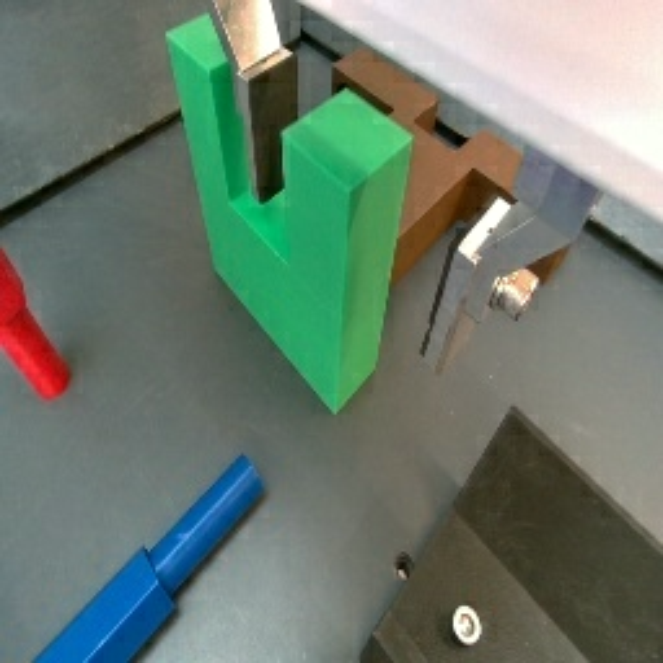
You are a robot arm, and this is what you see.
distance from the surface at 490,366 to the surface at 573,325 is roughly two inches
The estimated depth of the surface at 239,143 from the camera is seven inches.
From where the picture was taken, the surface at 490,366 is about eight inches away.
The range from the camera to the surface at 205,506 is six inches.
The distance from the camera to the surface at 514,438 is six inches.
